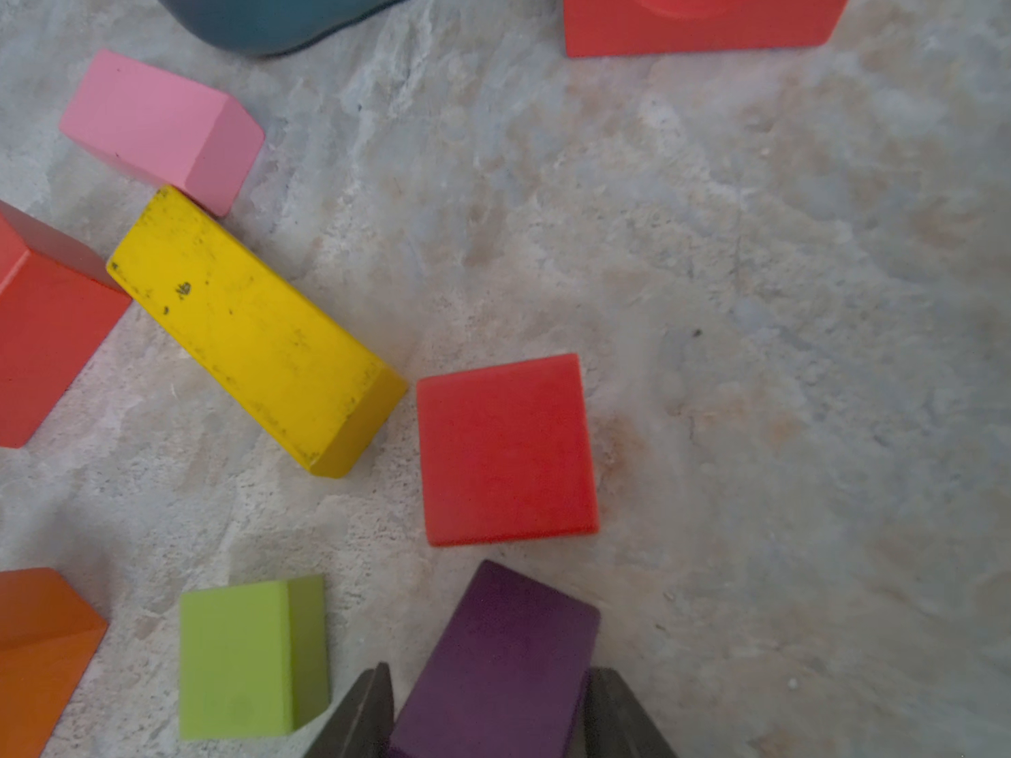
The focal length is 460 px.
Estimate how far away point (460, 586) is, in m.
0.108
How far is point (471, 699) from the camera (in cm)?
8.2
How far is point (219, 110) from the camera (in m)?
0.128
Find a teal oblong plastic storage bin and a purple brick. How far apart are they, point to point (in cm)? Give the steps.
Teal oblong plastic storage bin: at (251, 24), depth ~ 13.1 cm
Purple brick: at (488, 717), depth ~ 8.0 cm
Offset across the image ~ 16.8 cm
Depth offset = 13.1 - 8.0 = 5.1 cm
Distance = sqrt(offset across the image**2 + depth offset**2) = sqrt(16.8**2 + 5.1**2) = 17.6 cm
